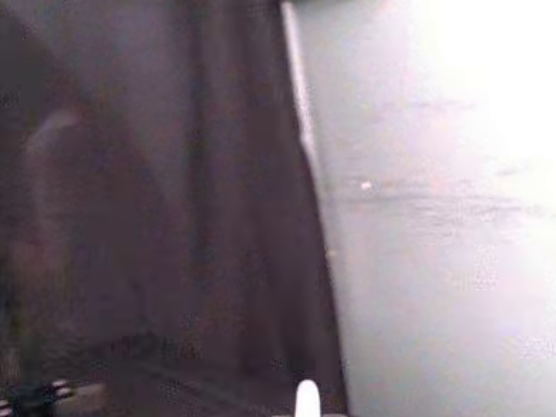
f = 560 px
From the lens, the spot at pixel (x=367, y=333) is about 92.2 centimeters away.
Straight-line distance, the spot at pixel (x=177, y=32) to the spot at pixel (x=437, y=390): 66.5 centimeters.
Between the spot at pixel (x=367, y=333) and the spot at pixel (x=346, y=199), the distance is 22.6 centimeters.
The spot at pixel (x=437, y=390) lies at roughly 84.3 centimeters from the camera.
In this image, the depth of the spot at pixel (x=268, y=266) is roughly 92.0 centimeters.
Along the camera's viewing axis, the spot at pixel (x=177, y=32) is 83.5 centimeters out.
